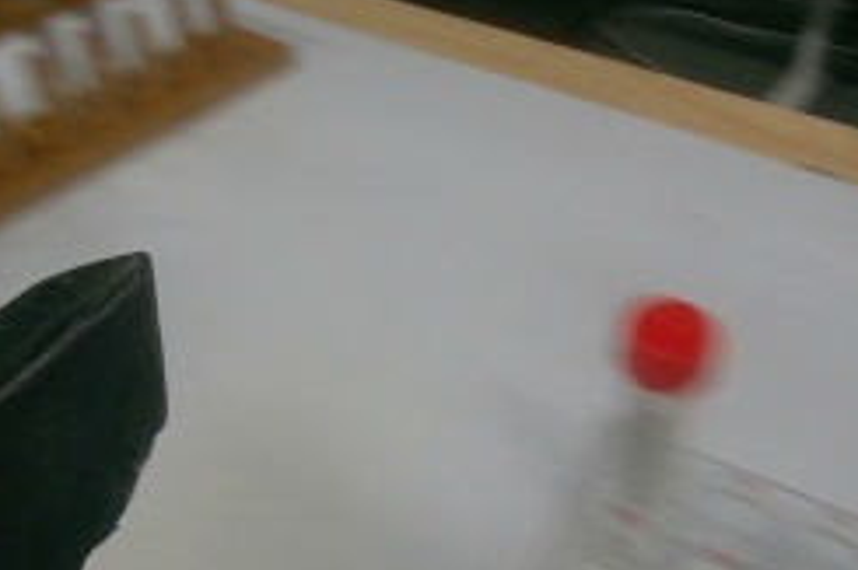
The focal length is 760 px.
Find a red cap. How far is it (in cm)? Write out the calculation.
Pixel: (670, 344)
Endpoints: (670, 298), (670, 393)
Size in pixels = 393 - 298 = 95 px
True size: about 2.1 cm
Depth = focal length * true size / size in pixels = 760 * 2.1 / 95 = 16.8 cm
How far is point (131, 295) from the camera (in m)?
0.08
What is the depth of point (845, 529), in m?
0.19
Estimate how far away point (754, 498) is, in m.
0.19
